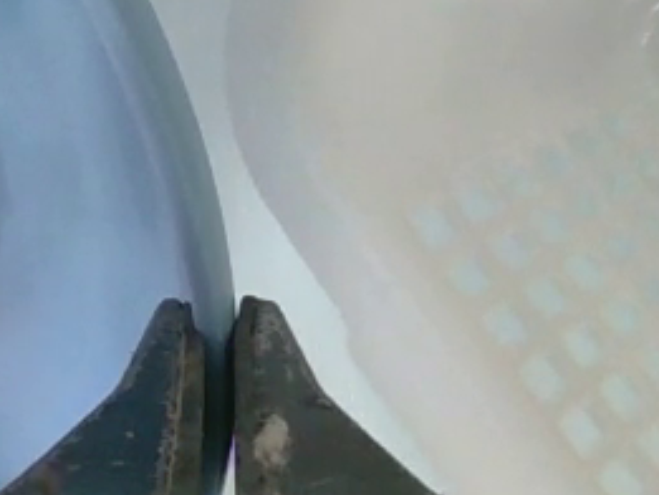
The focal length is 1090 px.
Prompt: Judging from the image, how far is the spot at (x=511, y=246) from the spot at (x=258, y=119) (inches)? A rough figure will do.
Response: 2 in.

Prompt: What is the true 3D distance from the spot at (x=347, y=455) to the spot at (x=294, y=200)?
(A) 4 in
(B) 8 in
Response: A

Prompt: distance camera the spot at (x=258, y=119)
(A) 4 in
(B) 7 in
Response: B

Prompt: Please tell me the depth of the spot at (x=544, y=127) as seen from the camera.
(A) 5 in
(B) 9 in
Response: B

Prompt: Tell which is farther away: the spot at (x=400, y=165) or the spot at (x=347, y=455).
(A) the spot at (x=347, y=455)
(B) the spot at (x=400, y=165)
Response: B

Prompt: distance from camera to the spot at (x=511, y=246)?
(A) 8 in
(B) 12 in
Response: A

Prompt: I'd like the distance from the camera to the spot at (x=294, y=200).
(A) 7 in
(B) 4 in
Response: A

